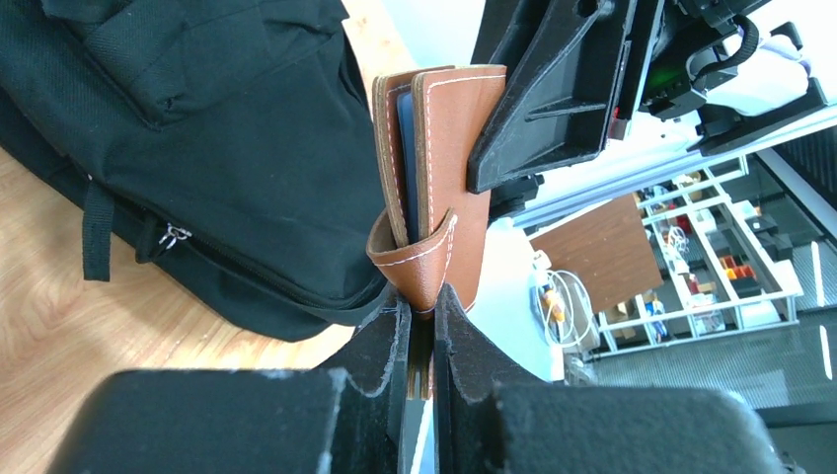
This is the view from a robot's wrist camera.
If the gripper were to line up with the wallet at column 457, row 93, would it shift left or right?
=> Right.
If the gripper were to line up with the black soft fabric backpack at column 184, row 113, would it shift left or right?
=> Left.
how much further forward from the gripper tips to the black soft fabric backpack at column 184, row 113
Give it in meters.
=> 0.099 m.
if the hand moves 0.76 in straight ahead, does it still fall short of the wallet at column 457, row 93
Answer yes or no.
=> Yes.
